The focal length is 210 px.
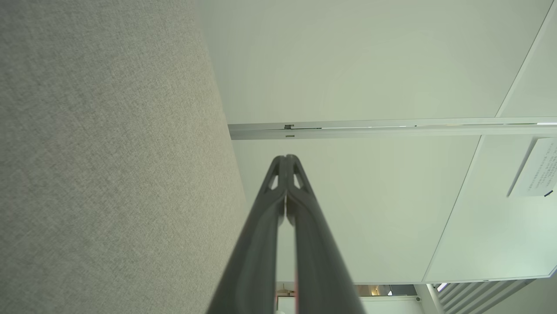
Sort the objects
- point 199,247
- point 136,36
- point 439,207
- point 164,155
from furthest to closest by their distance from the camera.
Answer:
1. point 439,207
2. point 199,247
3. point 164,155
4. point 136,36

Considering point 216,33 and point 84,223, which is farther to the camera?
point 216,33

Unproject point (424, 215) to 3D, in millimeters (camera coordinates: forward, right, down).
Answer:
(869, 610, 272)

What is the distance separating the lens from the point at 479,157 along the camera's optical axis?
2.401ft

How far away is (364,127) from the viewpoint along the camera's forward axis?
71.9 cm

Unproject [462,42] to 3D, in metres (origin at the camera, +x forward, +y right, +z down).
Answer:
(0.563, 0.510, -0.300)

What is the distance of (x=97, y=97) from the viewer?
0.151m

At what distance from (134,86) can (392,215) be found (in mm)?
979

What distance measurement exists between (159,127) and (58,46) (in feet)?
0.339

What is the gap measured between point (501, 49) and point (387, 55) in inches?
12.78

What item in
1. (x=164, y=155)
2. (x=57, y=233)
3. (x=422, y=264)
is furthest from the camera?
(x=422, y=264)

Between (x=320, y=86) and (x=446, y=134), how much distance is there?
1.501ft

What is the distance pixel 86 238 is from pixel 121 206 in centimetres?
3.3

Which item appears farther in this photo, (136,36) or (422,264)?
(422,264)

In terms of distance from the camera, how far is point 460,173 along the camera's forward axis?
0.765 meters

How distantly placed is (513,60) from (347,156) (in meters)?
0.540

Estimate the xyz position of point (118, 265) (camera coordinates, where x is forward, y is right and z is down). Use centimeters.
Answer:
(16.7, -13.1, 9.4)

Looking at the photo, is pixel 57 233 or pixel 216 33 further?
pixel 216 33

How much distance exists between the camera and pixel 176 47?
253 millimetres

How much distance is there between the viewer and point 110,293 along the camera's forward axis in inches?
6.28

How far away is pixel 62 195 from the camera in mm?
128

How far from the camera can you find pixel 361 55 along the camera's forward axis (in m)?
0.610

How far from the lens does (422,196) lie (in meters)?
0.826
